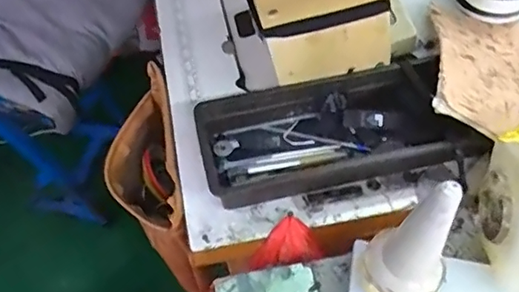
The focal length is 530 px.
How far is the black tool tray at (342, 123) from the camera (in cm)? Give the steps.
Endpoints: (209, 190), (487, 136)
Actual size ≈ 31.1 cm
Size in the image = √((487 − 209)² + (190 − 136)²) = 283 px
Distance from the camera = focal length × actual size / size in the image = 530 × 31.1 / 283 = 58.2 cm
